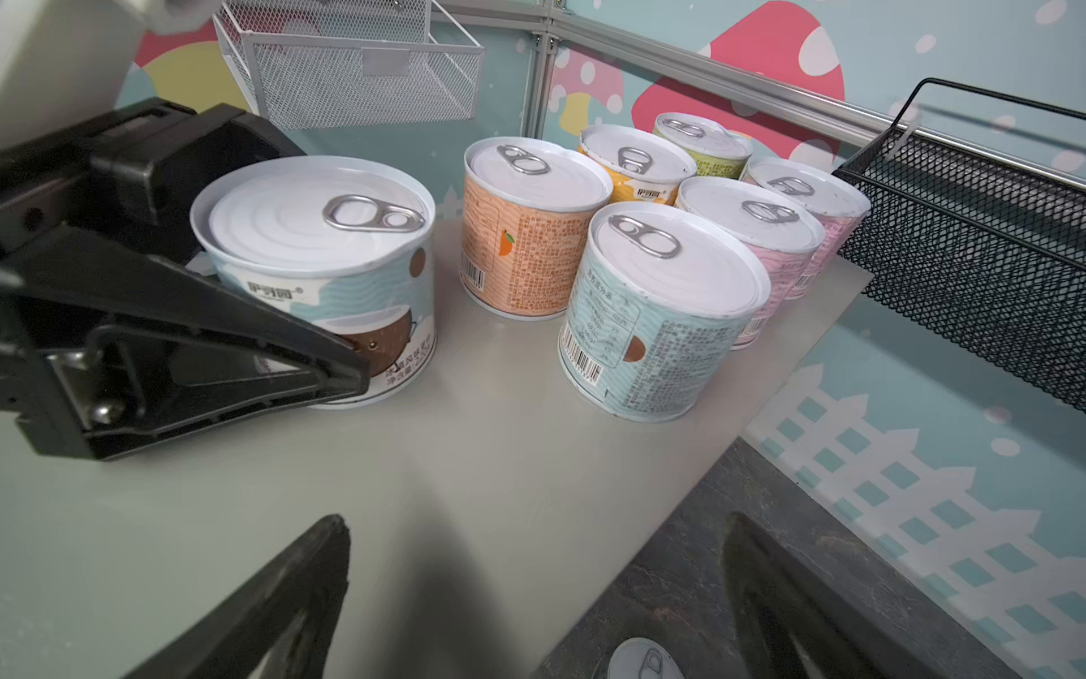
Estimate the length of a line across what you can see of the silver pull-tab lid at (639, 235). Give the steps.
Actual size ≈ 3.2 cm
Opposite edges: (608, 222), (678, 252)
Apparent size = √((678 − 608)² + (252 − 222)²) = 76 px
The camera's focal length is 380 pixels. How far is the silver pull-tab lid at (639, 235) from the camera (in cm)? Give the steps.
Depth = focal length × actual size ÷ apparent size = 380 × 3.2 ÷ 76 = 16.0 cm
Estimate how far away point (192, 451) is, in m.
0.13
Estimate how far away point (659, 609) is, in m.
0.43
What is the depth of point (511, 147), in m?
0.21
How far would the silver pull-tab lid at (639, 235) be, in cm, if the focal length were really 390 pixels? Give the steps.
Depth = focal length × actual size ÷ apparent size = 390 × 3.2 ÷ 76 = 16.4 cm
